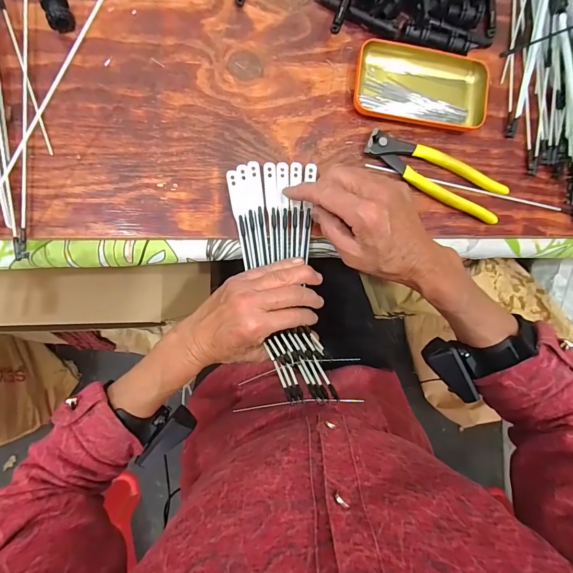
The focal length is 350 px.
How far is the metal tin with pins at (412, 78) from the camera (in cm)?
37.1
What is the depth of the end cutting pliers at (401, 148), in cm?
37.3
